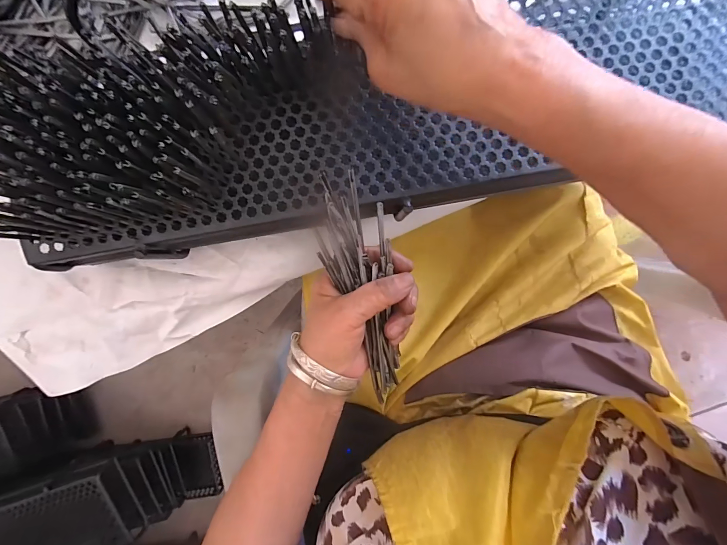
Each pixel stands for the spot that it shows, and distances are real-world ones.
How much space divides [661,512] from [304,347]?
230mm

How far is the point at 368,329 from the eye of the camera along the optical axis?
0.260 meters

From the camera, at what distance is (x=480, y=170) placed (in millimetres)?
253

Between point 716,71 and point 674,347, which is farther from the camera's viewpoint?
point 674,347

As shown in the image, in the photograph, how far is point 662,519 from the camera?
0.182 metres

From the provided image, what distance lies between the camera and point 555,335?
0.331 m

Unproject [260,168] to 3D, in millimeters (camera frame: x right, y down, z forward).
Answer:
(-80, -80, 257)

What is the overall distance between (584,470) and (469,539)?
0.085 metres

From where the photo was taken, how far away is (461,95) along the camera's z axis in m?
0.155

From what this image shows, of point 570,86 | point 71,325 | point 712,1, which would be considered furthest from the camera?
point 71,325

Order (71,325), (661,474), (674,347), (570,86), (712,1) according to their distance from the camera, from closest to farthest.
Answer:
1. (570,86)
2. (661,474)
3. (712,1)
4. (71,325)
5. (674,347)

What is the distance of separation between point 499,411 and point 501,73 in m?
0.259

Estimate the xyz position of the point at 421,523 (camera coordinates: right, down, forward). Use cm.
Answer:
(3.4, 14.9, 19.8)

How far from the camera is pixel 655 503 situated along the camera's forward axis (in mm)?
188

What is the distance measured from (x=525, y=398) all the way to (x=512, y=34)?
0.872 feet

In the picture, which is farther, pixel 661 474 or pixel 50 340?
pixel 50 340

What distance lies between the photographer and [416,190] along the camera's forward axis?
257 millimetres

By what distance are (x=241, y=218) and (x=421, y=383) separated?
229 mm

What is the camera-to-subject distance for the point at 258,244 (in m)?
0.345

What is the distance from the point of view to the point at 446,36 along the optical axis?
14.0 cm

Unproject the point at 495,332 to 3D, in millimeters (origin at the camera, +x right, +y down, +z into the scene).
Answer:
(132, 59, 332)

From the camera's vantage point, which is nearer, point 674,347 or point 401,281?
point 401,281

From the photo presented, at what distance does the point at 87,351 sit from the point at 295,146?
313mm
